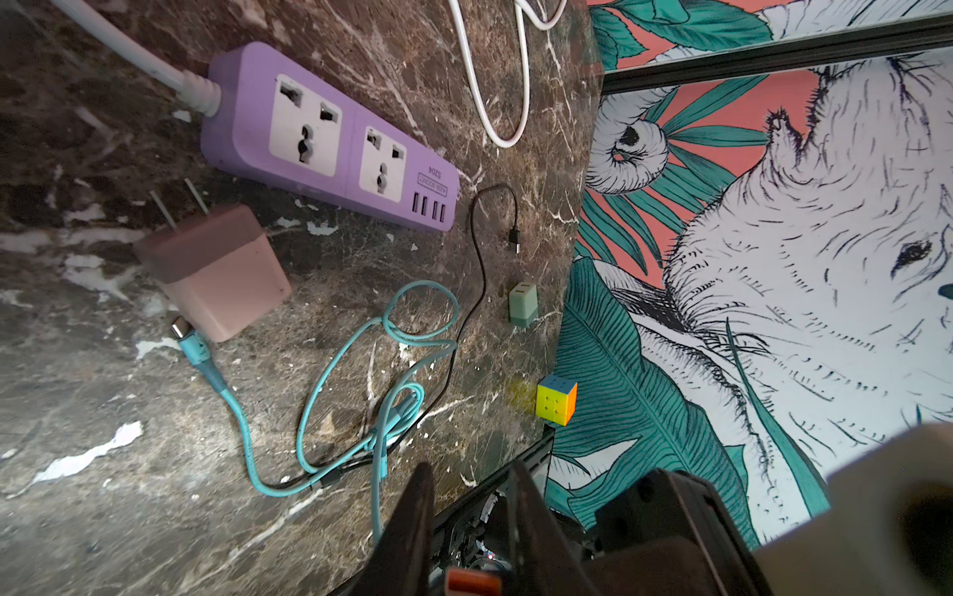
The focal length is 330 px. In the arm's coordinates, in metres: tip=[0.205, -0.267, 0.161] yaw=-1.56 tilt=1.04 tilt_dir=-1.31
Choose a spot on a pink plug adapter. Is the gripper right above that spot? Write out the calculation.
Pink plug adapter: pixel (217, 269)
Where the gripper would land: (218, 356)
Error right in the picture ≈ -0.004 m
Error up in the picture ≈ 0.046 m
Picture right, in the arm's axes = (cos(yaw), sin(yaw)) = (cos(-1.56), sin(-1.56)) = (0.011, -1.000)
Picture up, in the arm's axes = (-sin(yaw), cos(yaw)) = (1.000, 0.011)
Move = error right × picture right + error up × picture up = -0.004 × (0.011, -1.000) + 0.046 × (1.000, 0.011) = (0.046, 0.005) m
Goal = tip + move = (0.205, -0.267) + (0.046, 0.005) = (0.251, -0.262) m
Distance to move = √(0.046² + 0.005²) = 0.046 m
Lined up (within 0.02 m)? 0.046 ≥ 0.02, so no
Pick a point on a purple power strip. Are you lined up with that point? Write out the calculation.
Purple power strip: pixel (330, 139)
Where the gripper would land: (218, 356)
Error right in the picture ≈ 0.053 m
Error up in the picture ≈ 0.099 m
Picture right, in the arm's axes = (cos(yaw), sin(yaw)) = (cos(-1.56), sin(-1.56)) = (0.011, -1.000)
Picture up, in the arm's axes = (-sin(yaw), cos(yaw)) = (1.000, 0.011)
Move = error right × picture right + error up × picture up = 0.053 × (0.011, -1.000) + 0.099 × (1.000, 0.011) = (0.100, -0.052) m
Goal = tip + move = (0.205, -0.267) + (0.100, -0.052) = (0.305, -0.319) m
Distance to move = √(0.100² + (-0.052)²) = 0.113 m
Lined up (within 0.02 m)? 0.113 ≥ 0.02, so no
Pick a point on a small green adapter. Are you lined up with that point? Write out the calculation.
Small green adapter: pixel (522, 304)
Where the gripper would land: (218, 356)
Error right in the picture ≈ 0.328 m
Error up in the picture ≈ -0.056 m (as if seen from straight overhead; perspective puts the point's pixel above the landing spot)
Picture right, in the arm's axes = (cos(yaw), sin(yaw)) = (cos(-1.56), sin(-1.56)) = (0.011, -1.000)
Picture up, in the arm's axes = (-sin(yaw), cos(yaw)) = (1.000, 0.011)
Move = error right × picture right + error up × picture up = 0.328 × (0.011, -1.000) + (-0.056) × (1.000, 0.011) = (-0.052, -0.329) m
Goal = tip + move = (0.205, -0.267) + (-0.052, -0.329) = (0.153, -0.596) m
Distance to move = √((-0.052)² + (-0.329)²) = 0.333 m
Lined up (within 0.02 m)? 0.333 ≥ 0.02, so no
